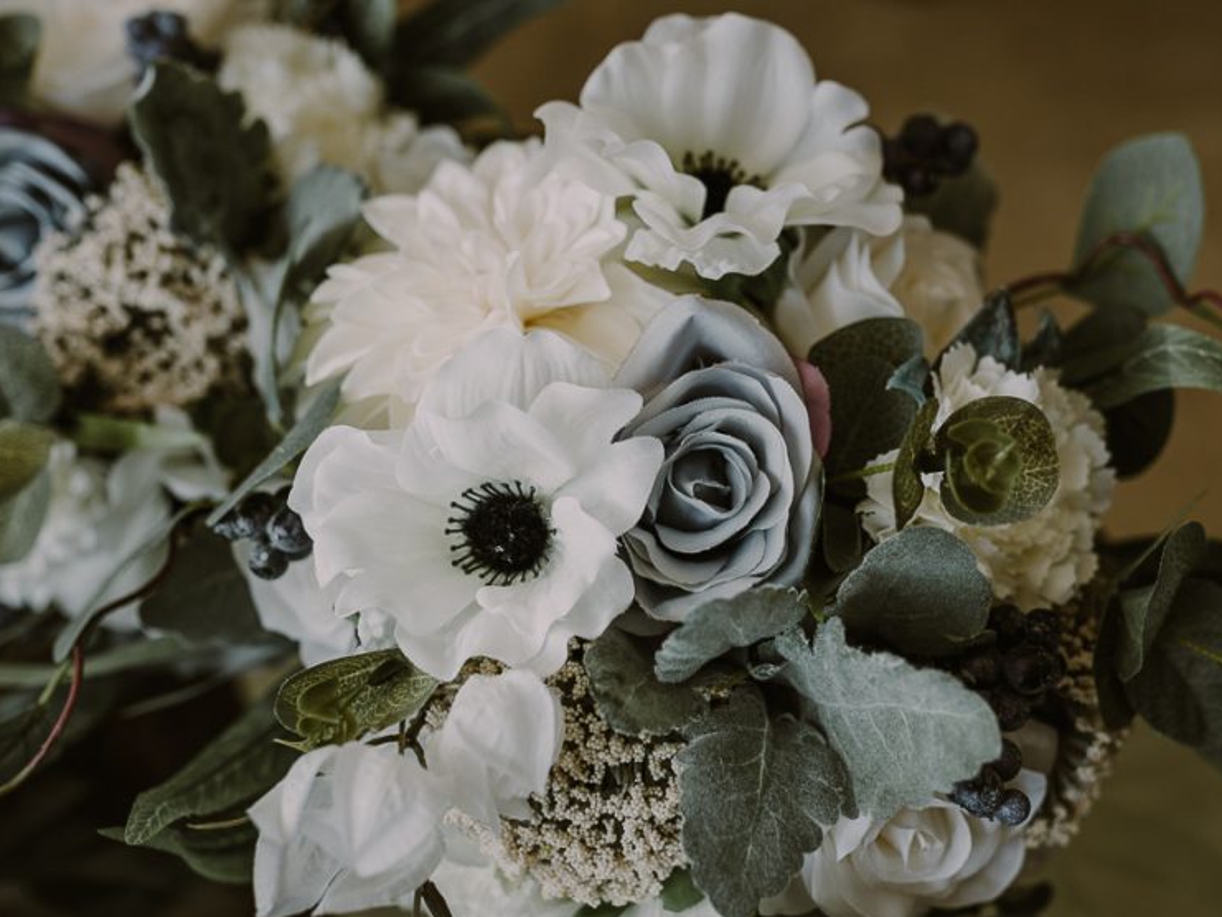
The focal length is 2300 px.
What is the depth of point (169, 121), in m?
0.660
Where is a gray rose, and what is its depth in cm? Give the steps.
Location: (718, 460)
Edges: (711, 300), (721, 597)
Span in pixels = √((721 − 711)² + (597 − 300)²) = 297 px
Actual span ≈ 7.2 cm
Distance = focal length × actual span ÷ span in pixels = 2300 × 7.2 ÷ 297 = 55.8 cm
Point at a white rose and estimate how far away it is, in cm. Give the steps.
Location: (907, 866)
Edges: (766, 911), (1046, 792)
Span in pixels = √((1046 − 766)² + (911 − 792)²) = 304 px
Actual span ≈ 7.8 cm
Distance = focal length × actual span ÷ span in pixels = 2300 × 7.8 ÷ 304 = 59.0 cm
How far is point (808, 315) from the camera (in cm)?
60.0
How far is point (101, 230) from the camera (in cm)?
69.3
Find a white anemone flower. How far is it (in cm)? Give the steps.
Location: (487, 508)
Edges: (335, 601), (639, 408)
Span in pixels = √((639 − 335)² + (601 − 408)²) = 360 px
Actual span ≈ 8.5 cm
Distance = focal length × actual span ÷ span in pixels = 2300 × 8.5 ÷ 360 = 54.3 cm
